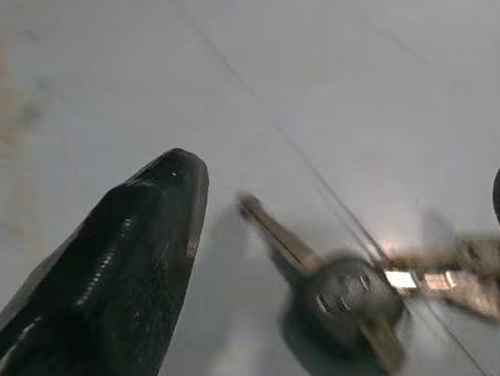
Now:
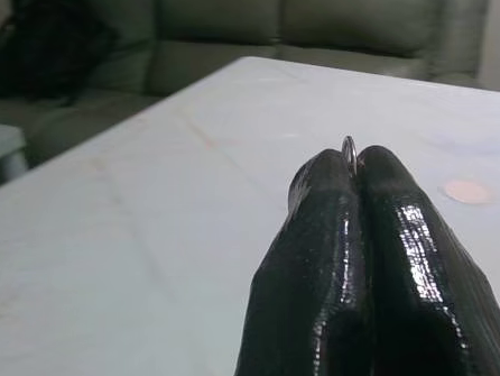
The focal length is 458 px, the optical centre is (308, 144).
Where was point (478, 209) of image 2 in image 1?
out of view
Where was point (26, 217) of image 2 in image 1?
[62, 7]
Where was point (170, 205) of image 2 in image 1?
[227, 6]
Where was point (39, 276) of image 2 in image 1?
[95, 68]
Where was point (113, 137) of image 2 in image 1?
out of view
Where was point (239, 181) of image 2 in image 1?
out of view
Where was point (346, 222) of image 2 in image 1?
on the gripper
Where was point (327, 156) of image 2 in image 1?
on the gripper
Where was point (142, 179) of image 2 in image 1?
out of view
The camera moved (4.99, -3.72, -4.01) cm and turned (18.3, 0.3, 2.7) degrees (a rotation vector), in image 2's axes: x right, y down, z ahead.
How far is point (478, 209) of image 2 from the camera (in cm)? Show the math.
Same point in image 1: out of view, so can't triangulate
Depth ≈ 38.1 cm
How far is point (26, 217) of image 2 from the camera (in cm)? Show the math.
Same point in image 1: (62, 7)
Lens distortion: small
Without the rotation = (62, 7) rotated by (-18.3, -0.3, -2.7) degrees = (66, 168)
Parallax in y = 168 - 217 = -49 px
Pixels from centre = 168 - 144 = 24 px
Depth = (focal length * move down - pixels from centre * move ahead) / parallax = (458 * (-3.72) - 24 * (-4.01)) / (-49) = (-1703.76 - (-96.24)) / (-49) = -1607.52 / (-49) = 32.8 cm
